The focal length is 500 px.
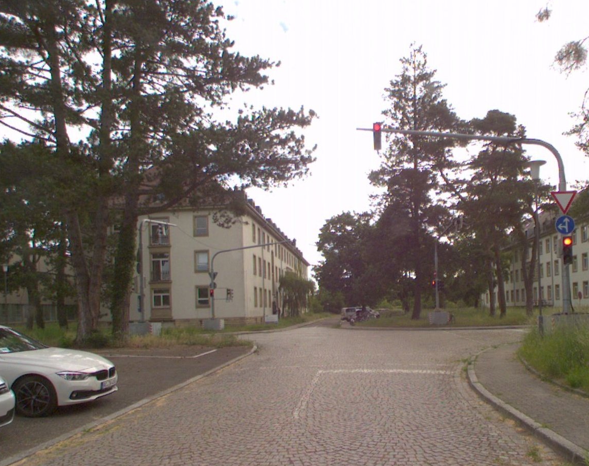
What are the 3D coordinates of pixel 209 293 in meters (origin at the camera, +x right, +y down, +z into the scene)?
(-8.22, 6.00, 49.93)

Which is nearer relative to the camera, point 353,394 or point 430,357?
point 353,394

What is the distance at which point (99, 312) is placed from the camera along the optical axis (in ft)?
73.2

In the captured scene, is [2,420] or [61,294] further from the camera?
[61,294]

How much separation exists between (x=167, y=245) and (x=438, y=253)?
88.2 ft

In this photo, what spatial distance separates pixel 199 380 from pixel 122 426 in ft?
16.1

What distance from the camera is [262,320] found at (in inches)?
2249

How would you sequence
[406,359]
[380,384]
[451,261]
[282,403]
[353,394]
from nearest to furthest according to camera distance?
[282,403]
[353,394]
[380,384]
[406,359]
[451,261]

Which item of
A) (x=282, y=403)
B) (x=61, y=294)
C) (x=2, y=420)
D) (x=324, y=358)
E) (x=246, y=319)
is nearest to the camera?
(x=2, y=420)

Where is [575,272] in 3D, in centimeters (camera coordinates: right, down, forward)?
(3715, 498, 6190)

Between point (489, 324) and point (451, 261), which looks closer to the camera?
point (489, 324)

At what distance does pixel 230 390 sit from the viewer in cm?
990

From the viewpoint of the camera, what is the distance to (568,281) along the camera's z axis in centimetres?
6407

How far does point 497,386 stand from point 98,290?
722 inches

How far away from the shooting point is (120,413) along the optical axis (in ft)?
27.5

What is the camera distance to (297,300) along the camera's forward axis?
67.7 m

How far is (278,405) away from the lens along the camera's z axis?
25.6 ft

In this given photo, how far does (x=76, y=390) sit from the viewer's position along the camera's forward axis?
8.01 meters

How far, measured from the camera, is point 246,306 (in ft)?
162

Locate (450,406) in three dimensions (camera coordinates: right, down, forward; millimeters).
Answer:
(2466, 2703, 7351)

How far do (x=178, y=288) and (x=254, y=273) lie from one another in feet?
27.2

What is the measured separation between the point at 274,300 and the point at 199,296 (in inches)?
586

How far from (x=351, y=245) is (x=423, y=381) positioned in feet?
162
